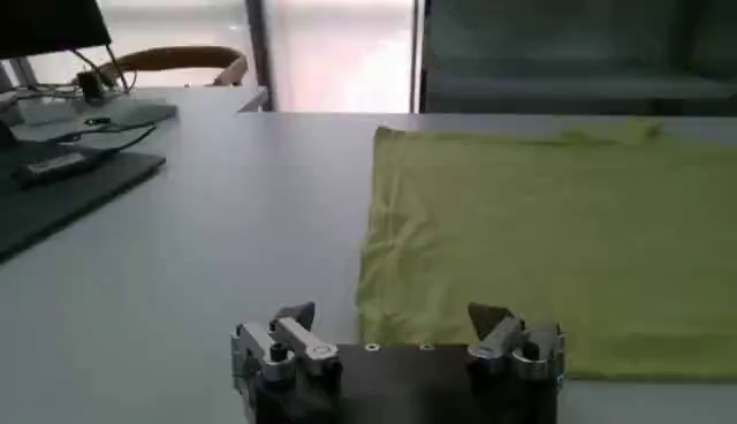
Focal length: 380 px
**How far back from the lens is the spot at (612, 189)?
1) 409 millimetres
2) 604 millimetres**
1

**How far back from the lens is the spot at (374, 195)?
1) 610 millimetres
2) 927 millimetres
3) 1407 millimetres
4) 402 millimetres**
4

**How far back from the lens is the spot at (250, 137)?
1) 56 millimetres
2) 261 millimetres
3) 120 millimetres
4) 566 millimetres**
4

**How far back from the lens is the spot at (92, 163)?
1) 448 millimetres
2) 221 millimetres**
1

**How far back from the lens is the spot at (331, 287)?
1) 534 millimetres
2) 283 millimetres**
2

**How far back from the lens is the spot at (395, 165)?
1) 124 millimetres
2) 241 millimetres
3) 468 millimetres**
3

